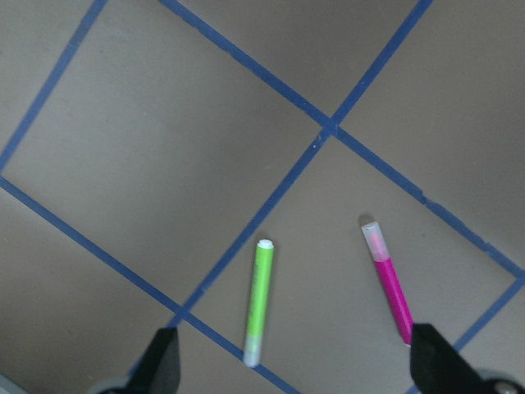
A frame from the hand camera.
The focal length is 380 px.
1. Do we move right or left to line up with the purple pen at pixel [387, 274]?
right
2. From the fingertips, how far forward (along the gripper axis) is the purple pen at pixel [387, 274]? Give it in cm.
19.9 centimeters
